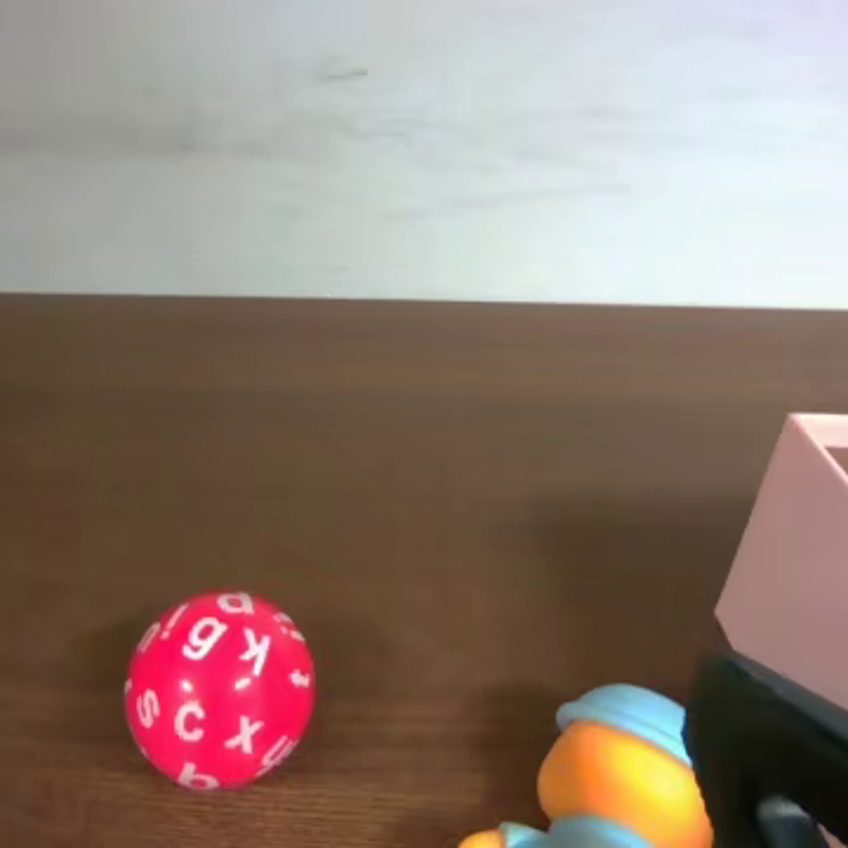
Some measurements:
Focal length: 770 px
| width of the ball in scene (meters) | 0.061 |
